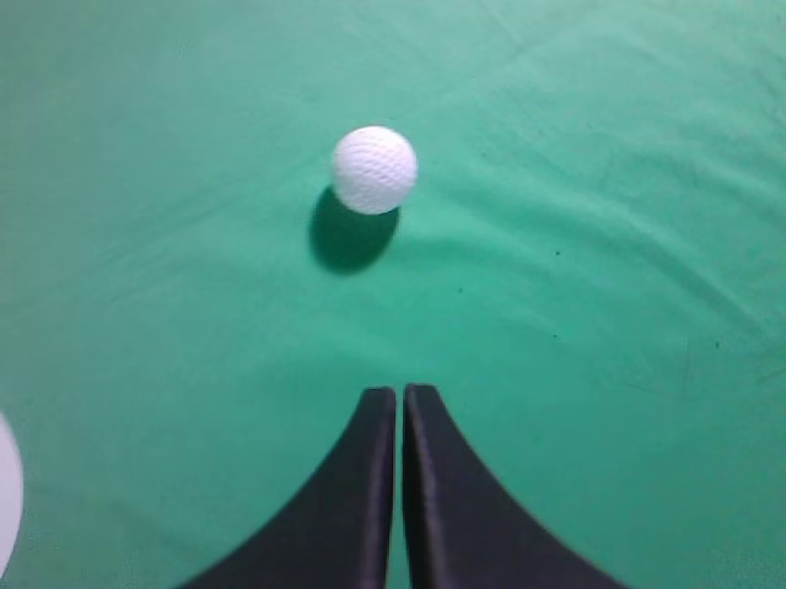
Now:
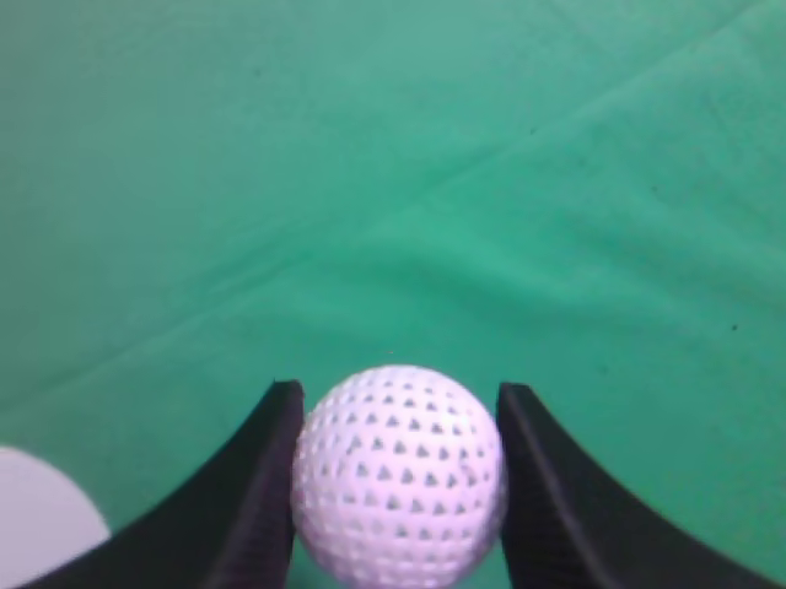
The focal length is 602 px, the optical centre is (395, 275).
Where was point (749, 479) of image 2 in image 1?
[565, 315]
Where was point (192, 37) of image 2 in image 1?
[136, 29]
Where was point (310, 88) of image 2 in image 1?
[218, 58]
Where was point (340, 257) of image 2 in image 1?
[241, 168]
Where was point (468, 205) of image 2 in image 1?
[334, 130]
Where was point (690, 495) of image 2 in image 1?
[523, 331]
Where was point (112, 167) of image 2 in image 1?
[68, 112]
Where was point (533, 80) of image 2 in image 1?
[370, 51]
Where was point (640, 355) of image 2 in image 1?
[468, 226]
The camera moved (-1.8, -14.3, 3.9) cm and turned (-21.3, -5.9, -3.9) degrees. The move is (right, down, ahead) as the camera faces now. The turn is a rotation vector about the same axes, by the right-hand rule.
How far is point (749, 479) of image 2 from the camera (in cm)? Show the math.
Same point in image 1: (565, 315)
Lens distortion: small
Without the rotation = (565, 315) rotated by (21.3, 5.9, 3.9) degrees = (649, 98)
Disparity in y = 98 - 479 = -381 px
Pixels from centre = 98 - 275 = -177 px
Depth = (focal length * move down - pixels from centre * move ahead) / disparity = (602 * (-14.3) - (-177) * 3.9) / (-381) = (-8608.6 - (-690.3)) / (-381) = -7918.3 / (-381) = 20.8 cm
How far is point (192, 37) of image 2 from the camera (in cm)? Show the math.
Same point in image 1: (136, 29)
Lens distortion: small
Without the rotation = (136, 29) rotated by (21.3, 5.9, 3.9) degrees = (177, -298)
Disparity in y = -298 - 37 = -335 px
Pixels from centre = -298 - 275 = -573 px
Depth = (focal length * move down - pixels from centre * move ahead) / disparity = (602 * (-14.3) - (-573) * 3.9) / (-335) = (-8608.6 - (-2234.7)) / (-335) = -6373.9 / (-335) = 19.0 cm
